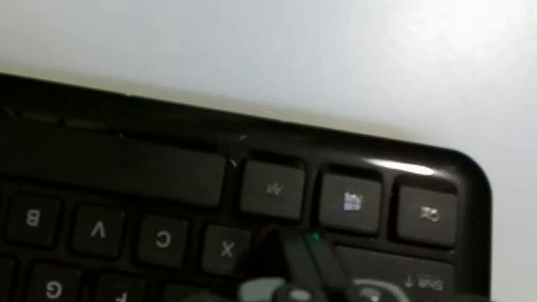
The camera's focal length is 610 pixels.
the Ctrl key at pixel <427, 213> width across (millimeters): 19
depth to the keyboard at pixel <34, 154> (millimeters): 179
